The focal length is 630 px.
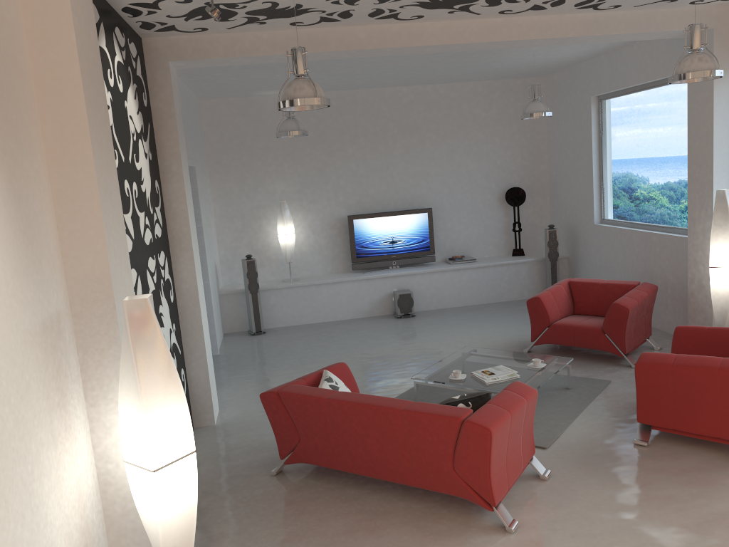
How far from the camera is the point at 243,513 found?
431 cm

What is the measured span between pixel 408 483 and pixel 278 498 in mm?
972

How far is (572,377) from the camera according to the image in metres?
6.37

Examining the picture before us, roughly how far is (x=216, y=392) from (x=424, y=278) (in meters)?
4.48

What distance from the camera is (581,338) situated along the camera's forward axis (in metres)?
6.79

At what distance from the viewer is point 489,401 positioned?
4059 millimetres

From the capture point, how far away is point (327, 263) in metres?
10.2

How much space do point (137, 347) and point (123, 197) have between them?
1801 mm

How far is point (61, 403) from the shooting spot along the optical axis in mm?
2674

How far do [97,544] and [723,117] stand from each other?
253 inches

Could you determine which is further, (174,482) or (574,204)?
(574,204)

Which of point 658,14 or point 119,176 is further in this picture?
point 658,14

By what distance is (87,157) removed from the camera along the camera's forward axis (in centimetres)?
282

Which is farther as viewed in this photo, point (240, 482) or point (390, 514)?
point (240, 482)

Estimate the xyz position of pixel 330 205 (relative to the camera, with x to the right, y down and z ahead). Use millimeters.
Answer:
(-540, -1086, 10083)

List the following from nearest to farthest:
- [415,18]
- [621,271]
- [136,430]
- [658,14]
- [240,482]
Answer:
[136,430], [240,482], [415,18], [658,14], [621,271]

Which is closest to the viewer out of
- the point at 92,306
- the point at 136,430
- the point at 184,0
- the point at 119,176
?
the point at 136,430

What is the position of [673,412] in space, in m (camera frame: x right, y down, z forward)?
(2.30, 1.04, 4.71)

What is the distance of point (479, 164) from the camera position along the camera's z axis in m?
10.3

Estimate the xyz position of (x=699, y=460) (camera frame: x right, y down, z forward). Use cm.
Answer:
(239, 133, 451)

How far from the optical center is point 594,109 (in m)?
8.91

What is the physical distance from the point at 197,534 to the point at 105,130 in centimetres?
260

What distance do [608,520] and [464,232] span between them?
6942mm
